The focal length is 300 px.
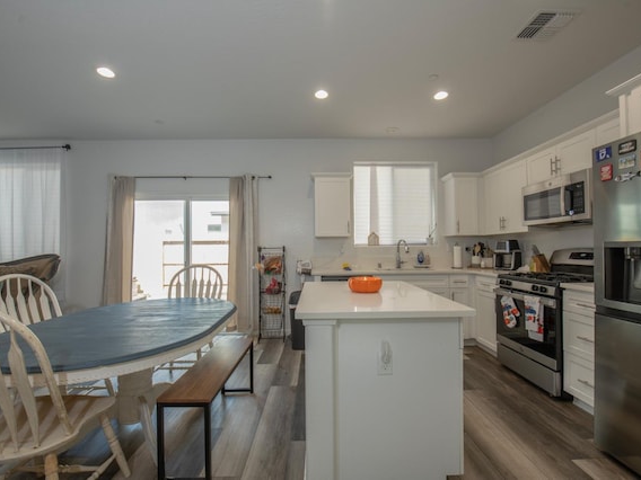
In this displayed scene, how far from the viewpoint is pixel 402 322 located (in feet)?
4.76

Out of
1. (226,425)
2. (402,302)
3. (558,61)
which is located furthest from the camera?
(558,61)

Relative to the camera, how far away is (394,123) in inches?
149

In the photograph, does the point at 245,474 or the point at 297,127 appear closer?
the point at 245,474

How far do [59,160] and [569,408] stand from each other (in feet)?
21.1

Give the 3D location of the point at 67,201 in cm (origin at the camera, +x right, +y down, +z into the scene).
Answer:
(-367, -56, 427)

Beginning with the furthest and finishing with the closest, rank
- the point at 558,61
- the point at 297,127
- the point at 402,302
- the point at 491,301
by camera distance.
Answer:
the point at 297,127, the point at 491,301, the point at 558,61, the point at 402,302

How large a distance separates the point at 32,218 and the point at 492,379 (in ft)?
19.8

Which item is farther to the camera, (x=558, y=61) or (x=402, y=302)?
(x=558, y=61)

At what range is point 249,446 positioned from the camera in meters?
1.82

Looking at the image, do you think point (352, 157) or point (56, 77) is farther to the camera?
point (352, 157)

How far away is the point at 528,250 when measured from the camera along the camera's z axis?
3.56 meters

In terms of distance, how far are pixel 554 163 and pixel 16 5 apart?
14.3 feet

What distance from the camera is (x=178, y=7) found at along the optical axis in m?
1.94

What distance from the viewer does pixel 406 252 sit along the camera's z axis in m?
4.30

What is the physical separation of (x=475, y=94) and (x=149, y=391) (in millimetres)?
3903

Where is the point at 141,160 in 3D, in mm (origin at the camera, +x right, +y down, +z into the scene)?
(-2611, -1161, 4299)

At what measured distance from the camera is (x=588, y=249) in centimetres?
274

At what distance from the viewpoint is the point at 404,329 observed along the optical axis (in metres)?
1.45

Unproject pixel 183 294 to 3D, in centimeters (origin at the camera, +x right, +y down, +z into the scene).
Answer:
(-212, 84, 455)

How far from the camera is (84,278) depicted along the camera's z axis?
426 cm

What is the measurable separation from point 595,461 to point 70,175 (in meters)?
6.20

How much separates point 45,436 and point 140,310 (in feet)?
3.08
